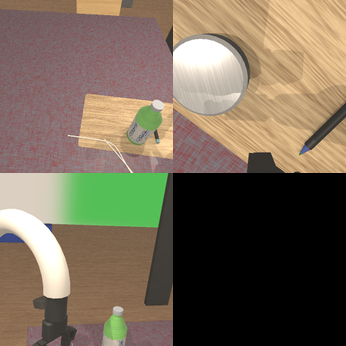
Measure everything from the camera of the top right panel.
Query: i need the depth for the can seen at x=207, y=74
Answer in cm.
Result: Roughly 19 cm
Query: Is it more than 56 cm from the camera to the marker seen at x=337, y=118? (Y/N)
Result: N
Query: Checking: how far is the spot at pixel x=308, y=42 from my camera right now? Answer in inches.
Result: Roughly 8 in
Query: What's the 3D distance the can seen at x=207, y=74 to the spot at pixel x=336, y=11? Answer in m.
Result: Roughly 0.15 m
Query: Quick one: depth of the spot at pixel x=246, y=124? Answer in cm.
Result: Roughly 25 cm
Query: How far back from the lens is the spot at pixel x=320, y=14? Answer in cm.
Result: Roughly 21 cm
